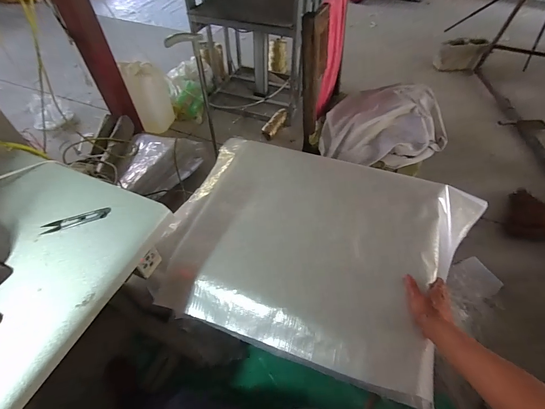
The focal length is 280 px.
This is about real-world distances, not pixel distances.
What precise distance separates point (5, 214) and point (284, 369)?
0.894m

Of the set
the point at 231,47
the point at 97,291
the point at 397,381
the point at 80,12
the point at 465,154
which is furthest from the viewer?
the point at 231,47

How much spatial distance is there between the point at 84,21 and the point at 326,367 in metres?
1.599

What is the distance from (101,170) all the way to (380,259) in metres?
1.144

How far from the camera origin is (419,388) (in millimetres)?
489

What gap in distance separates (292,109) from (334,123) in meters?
0.727

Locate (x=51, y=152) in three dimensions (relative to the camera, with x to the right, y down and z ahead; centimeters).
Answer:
(-130.8, -30.5, 168.4)

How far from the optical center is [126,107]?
5.064 feet

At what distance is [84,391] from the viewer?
857mm

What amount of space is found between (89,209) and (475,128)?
210.9 centimetres

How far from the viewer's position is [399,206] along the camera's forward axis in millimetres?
724

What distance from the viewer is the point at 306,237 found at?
0.692 metres

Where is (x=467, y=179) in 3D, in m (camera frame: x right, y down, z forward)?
(1.244, -0.158, 1.816)

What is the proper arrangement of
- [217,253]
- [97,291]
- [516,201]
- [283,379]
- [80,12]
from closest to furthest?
1. [97,291]
2. [217,253]
3. [283,379]
4. [80,12]
5. [516,201]

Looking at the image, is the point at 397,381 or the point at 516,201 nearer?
the point at 397,381

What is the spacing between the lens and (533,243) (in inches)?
52.81

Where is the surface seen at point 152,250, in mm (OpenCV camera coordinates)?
(-261, 101, 618)

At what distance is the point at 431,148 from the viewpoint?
1.031 metres

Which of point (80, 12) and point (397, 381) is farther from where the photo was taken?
point (80, 12)

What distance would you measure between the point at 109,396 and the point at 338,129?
1.157 meters

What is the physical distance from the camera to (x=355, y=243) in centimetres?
66.7

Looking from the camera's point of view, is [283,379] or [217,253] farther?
[283,379]

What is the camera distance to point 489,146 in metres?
1.725
